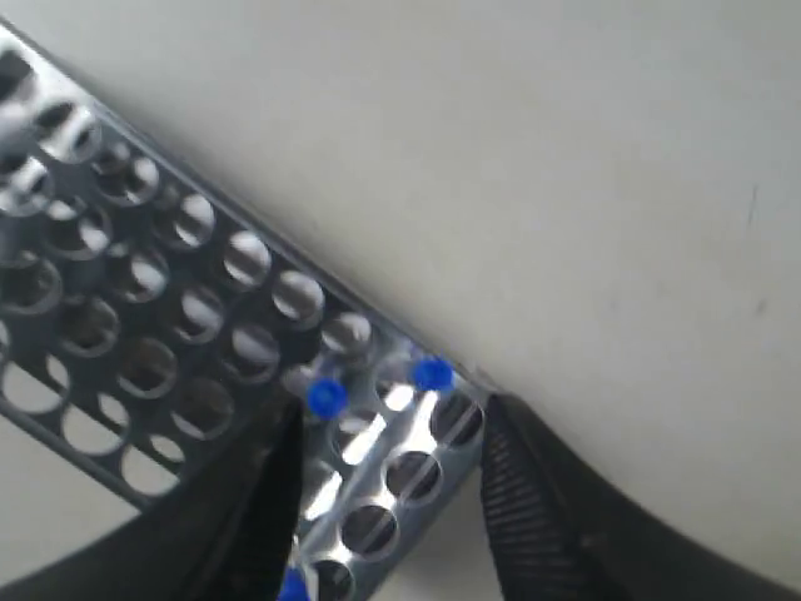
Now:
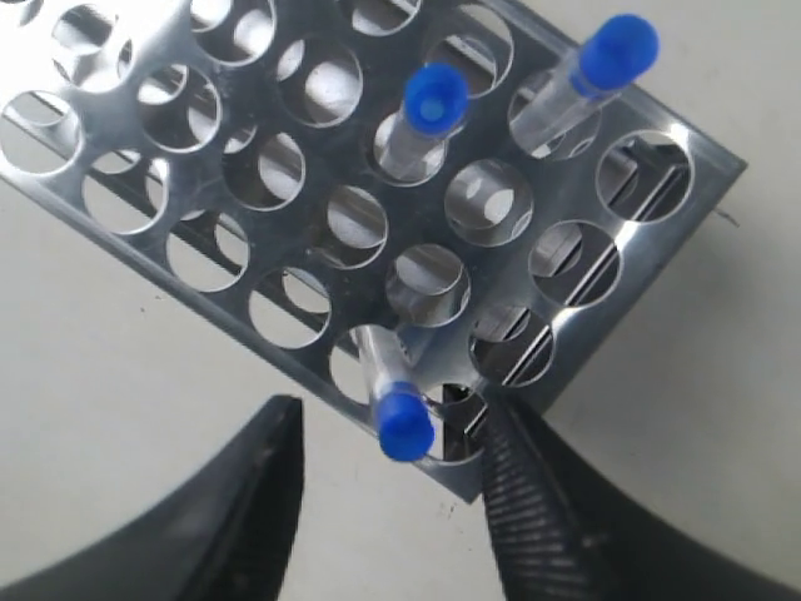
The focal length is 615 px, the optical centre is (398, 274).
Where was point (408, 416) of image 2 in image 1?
[293, 594]
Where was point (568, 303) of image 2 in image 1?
[407, 499]
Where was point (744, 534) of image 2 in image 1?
out of view
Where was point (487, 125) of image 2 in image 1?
[358, 379]
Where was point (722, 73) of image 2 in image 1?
[522, 311]
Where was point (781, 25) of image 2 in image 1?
[560, 283]
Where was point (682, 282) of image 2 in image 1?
hidden
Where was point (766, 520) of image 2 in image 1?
out of view
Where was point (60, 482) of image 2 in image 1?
out of view
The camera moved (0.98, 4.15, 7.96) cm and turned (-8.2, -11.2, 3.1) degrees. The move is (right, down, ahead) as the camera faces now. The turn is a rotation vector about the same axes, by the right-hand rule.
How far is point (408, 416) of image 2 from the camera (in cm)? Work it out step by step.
In image 1: (293, 594)
Lens distortion: small
Without the rotation = (293, 594) rotated by (8.2, 11.2, -3.1) degrees = (431, 488)
Parallax in y = 488 - 416 = 72 px
Pixels from centre = 488 - 274 = 214 px
Depth = (focal length * move down - pixels from centre * move ahead) / parallax = (615 * 4.15 - 214 * 7.96) / 72 = (2552.25 - 1703.44) / 72 = 848.81 / 72 = 11.8 cm
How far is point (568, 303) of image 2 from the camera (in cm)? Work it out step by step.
In image 1: (407, 499)
Lens distortion: small
Without the rotation = (407, 499) rotated by (8.2, 11.2, -3.1) degrees = (536, 403)
Parallax in y = 403 - 303 = 100 px
Pixels from centre = 403 - 274 = 129 px
Depth = (focal length * move down - pixels from centre * move ahead) / parallax = (615 * 4.15 - 129 * 7.96) / 100 = (2552.25 - 1026.84) / 100 = 1525.41 / 100 = 15.3 cm
